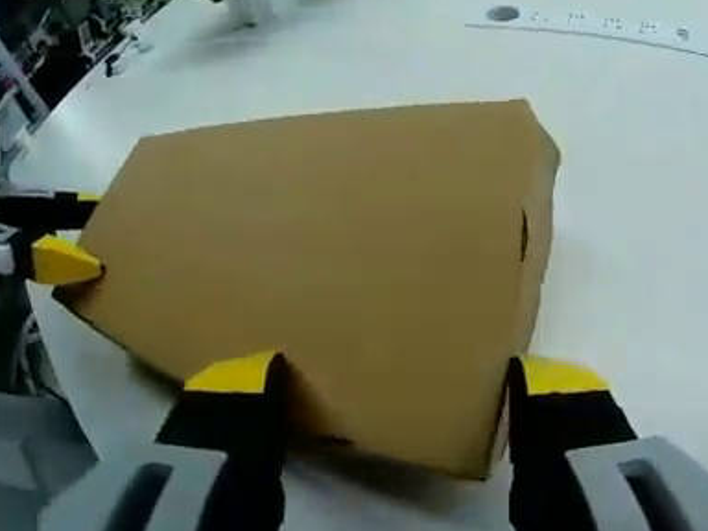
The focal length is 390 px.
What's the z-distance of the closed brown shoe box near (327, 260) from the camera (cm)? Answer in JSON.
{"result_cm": 14.2}
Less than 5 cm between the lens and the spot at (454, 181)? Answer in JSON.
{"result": false}
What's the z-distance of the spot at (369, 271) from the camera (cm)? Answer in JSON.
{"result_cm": 13.3}
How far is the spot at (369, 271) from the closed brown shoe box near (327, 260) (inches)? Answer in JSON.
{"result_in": 0.7}
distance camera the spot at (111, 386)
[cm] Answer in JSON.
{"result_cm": 28.8}
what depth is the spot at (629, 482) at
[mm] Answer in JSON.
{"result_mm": 53}
